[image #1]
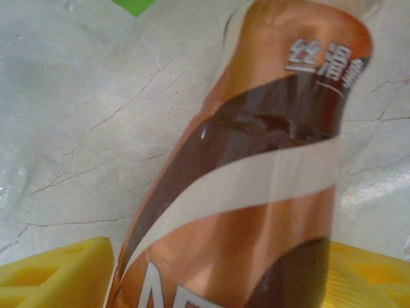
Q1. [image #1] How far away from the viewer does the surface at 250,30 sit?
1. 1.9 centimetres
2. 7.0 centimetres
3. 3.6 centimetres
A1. 2

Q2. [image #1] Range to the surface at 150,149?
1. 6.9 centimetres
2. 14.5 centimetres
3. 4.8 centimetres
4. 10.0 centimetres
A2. 4

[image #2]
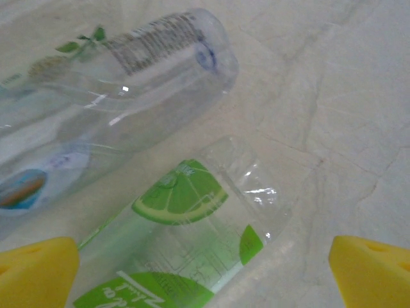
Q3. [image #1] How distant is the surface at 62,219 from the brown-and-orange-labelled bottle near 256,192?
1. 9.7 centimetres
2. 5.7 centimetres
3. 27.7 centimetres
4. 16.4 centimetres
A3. 1

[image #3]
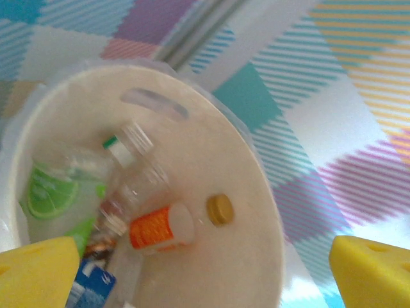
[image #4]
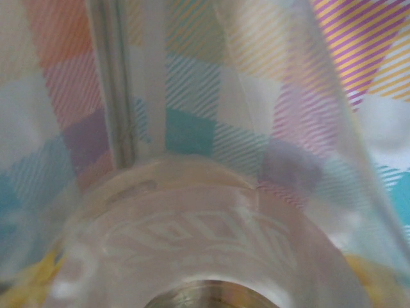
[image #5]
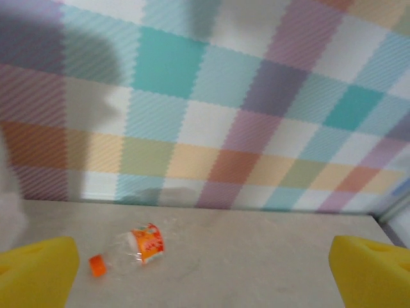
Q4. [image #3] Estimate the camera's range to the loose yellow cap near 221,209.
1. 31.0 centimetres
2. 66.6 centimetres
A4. 1

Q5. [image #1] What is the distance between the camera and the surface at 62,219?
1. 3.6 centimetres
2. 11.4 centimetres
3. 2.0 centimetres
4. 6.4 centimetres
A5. 2

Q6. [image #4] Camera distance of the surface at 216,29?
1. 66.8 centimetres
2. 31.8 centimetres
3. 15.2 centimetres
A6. 2

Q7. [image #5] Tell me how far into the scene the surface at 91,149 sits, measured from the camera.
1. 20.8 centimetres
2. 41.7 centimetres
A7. 2

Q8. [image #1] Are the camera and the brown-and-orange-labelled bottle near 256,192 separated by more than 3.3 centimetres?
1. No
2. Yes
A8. 2

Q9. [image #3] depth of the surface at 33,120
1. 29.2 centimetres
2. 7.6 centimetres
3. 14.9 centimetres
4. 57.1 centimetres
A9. 3

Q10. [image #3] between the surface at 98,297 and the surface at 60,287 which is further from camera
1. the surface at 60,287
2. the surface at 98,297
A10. 2

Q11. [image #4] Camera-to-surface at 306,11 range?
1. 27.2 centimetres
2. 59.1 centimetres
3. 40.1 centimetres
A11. 1

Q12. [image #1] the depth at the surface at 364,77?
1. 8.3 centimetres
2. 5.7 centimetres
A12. 1

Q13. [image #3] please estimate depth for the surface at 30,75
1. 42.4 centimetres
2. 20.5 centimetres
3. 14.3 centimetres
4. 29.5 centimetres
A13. 4

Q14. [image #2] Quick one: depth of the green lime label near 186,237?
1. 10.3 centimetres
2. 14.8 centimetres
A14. 1

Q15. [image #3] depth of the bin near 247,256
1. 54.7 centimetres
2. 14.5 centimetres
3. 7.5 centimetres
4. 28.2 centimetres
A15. 4

